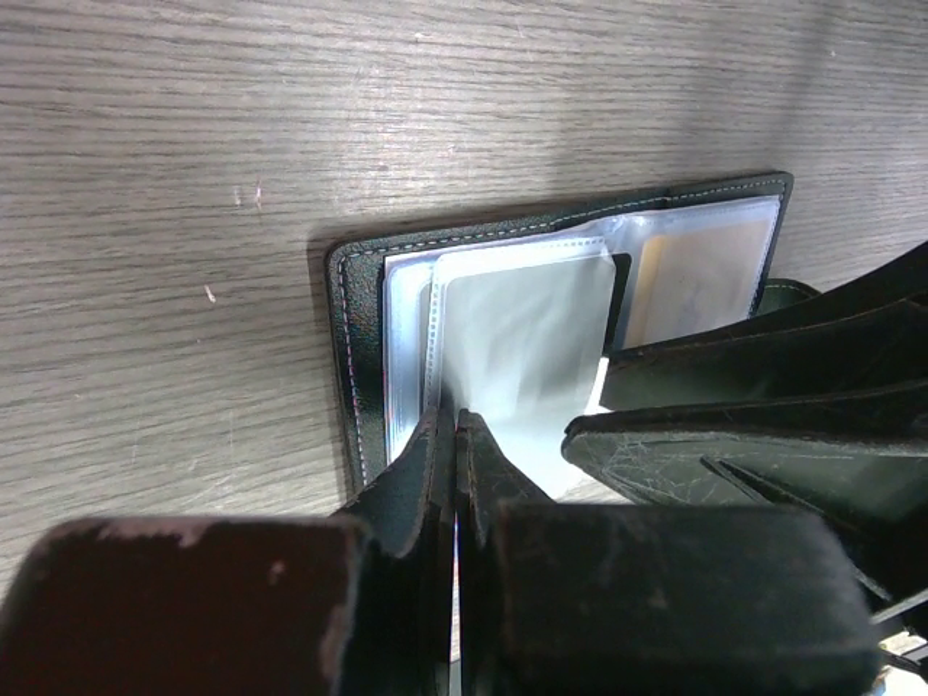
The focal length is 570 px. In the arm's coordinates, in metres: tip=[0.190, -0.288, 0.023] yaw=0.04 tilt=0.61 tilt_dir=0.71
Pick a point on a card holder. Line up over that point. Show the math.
Card holder: pixel (355, 264)
Where the gripper would land: (429, 396)
Gap right in the picture ~ -0.020 m
Gap up in the picture ~ 0.045 m
Picture right, in the arm's axes = (cos(yaw), sin(yaw)) = (cos(0.04), sin(0.04)) = (0.999, 0.040)
Picture up, in the arm's axes = (-sin(yaw), cos(yaw)) = (-0.040, 0.999)
Move = gap right * picture right + gap up * picture up = -0.020 * (0.999, 0.040) + 0.045 * (-0.040, 0.999) = (-0.022, 0.044) m
New position = tip + move = (0.190, -0.288) + (-0.022, 0.044) = (0.168, -0.244) m
Distance to move = sqrt((-0.022)**2 + 0.044**2) = 0.049 m
Already lined up (within 0.02 m)? 0.049 >= 0.02, so no
